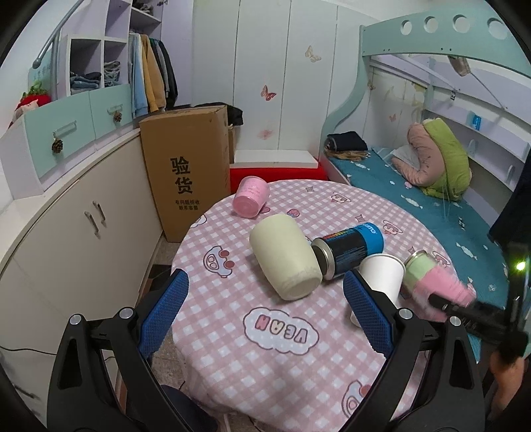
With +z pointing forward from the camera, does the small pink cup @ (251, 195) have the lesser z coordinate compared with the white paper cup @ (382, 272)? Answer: no
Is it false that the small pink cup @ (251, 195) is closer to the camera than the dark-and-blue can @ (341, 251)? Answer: yes
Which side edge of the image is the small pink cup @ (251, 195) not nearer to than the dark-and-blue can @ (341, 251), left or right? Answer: right
